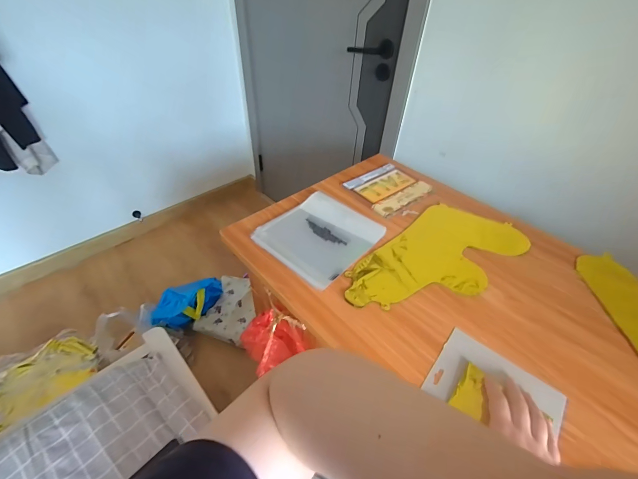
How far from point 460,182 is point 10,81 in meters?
1.603

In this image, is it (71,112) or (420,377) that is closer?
(420,377)

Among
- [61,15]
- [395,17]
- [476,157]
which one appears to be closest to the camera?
[395,17]

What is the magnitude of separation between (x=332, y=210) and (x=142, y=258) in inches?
53.40

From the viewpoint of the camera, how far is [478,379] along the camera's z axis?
435 mm

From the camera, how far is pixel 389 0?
86.5cm

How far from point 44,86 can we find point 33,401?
3.793 feet

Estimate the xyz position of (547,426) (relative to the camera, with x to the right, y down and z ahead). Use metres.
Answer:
(0.289, 0.236, 0.375)

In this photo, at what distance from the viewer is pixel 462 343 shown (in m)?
0.476

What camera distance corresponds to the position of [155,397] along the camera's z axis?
0.692 meters

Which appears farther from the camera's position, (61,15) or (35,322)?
(35,322)

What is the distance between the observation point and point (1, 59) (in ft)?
3.191

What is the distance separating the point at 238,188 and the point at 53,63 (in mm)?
1007

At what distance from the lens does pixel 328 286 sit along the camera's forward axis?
536 mm

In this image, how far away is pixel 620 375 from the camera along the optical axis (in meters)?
0.443

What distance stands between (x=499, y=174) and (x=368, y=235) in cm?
65.2

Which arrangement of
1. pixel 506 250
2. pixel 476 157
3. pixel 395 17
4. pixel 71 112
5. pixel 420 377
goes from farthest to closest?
pixel 71 112, pixel 476 157, pixel 395 17, pixel 506 250, pixel 420 377

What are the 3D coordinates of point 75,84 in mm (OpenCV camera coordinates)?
(-1023, -651, 1246)

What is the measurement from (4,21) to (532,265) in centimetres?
170.1

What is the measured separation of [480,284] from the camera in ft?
1.821

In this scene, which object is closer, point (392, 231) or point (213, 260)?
point (392, 231)

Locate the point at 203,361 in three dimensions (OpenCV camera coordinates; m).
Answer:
(-0.466, 0.492, 1.194)

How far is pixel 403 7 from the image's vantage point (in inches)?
33.59
